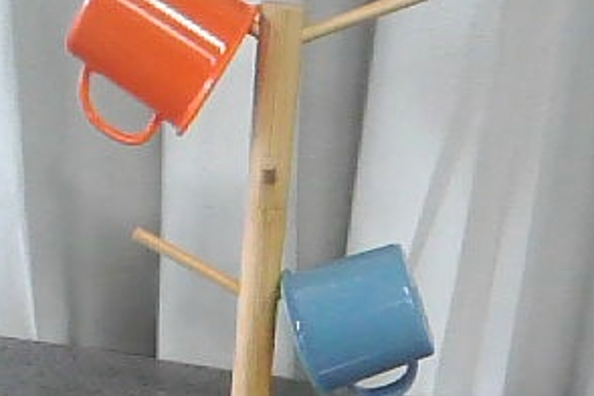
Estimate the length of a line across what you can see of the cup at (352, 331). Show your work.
Actual span ~ 6.9 cm
Endpoints: (297, 347), (422, 312)
Span in the image = sqrt((422 - 297)**2 + (347 - 312)**2) = 130 px
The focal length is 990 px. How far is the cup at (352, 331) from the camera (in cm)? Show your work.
Distance from the camera = focal length * actual span / span in the image = 990 * 6.9 / 130 = 52.5 cm
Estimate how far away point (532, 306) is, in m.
0.706
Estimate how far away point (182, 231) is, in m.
0.700
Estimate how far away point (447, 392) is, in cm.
73.7
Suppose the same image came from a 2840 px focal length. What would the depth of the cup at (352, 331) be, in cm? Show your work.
Distance from the camera = focal length * actual span / span in the image = 2840 * 6.9 / 130 = 150.7 cm
